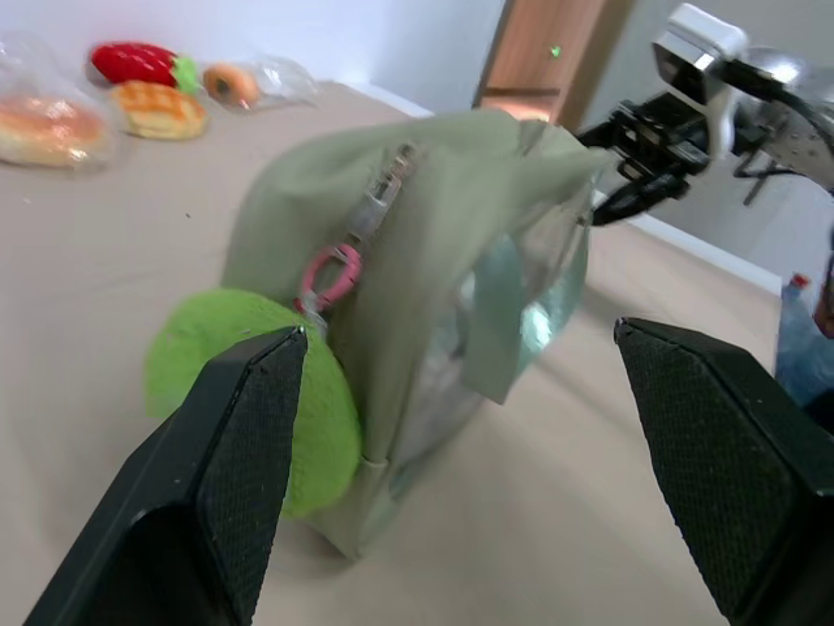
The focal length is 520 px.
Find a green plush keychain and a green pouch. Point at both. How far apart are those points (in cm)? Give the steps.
Green plush keychain: pixel (213, 320), depth ≈ 15.9 cm
Green pouch: pixel (511, 214), depth ≈ 18.1 cm
Offset in the image plane ≈ 10.3 cm
Depth offset = 18.1 − 15.9 = 2.2 cm
Total distance = √(offset in the image plane² + depth offset²) = √(10.3² + 2.2²) = 10.5 cm
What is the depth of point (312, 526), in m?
0.22
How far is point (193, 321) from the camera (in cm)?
15.9
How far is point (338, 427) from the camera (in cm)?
15.5
